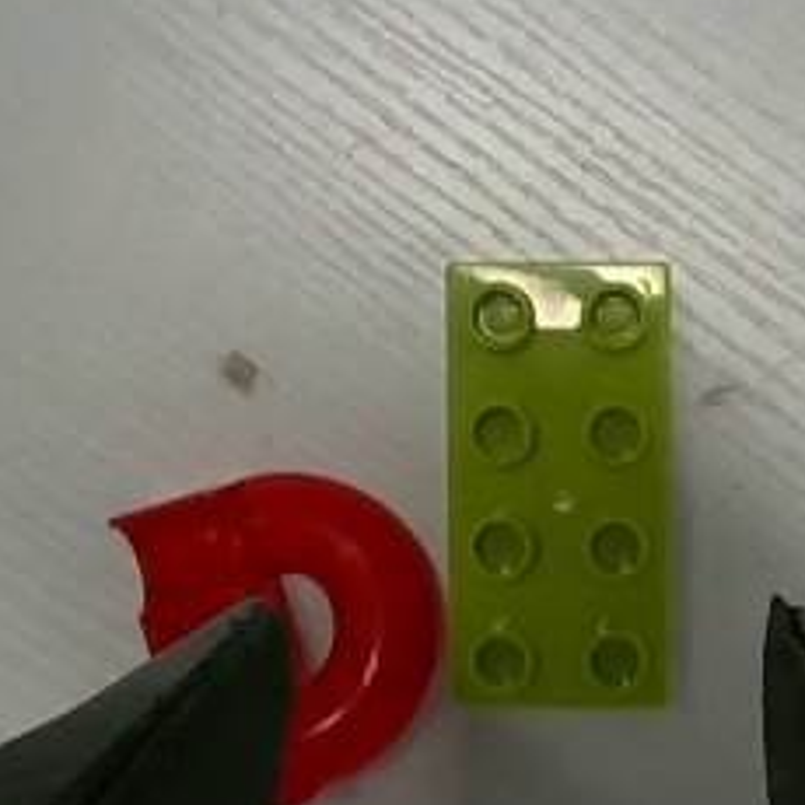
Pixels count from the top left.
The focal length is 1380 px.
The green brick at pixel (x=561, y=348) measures 31 millimeters across.
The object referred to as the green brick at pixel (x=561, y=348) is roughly 62 millimeters long.
